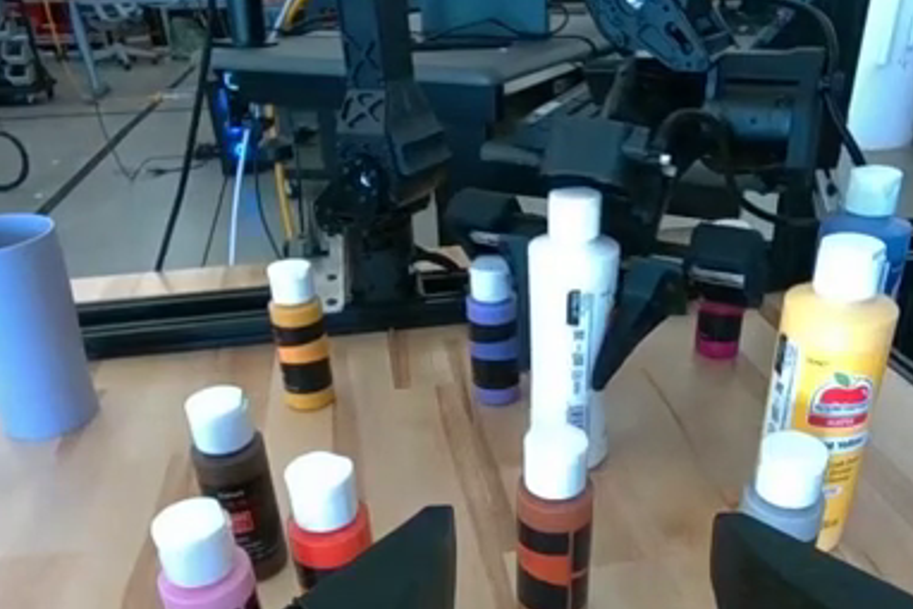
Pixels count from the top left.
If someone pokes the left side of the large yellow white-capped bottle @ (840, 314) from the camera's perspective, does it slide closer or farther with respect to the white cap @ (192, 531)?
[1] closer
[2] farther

2

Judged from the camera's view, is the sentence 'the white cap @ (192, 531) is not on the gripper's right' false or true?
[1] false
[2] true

2

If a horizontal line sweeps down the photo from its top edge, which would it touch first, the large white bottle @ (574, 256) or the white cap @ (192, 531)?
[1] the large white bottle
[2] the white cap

1

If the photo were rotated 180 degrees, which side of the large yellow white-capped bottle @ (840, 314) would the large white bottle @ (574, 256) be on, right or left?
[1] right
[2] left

1

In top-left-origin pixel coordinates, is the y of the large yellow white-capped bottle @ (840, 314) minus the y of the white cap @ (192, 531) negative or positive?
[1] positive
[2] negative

2

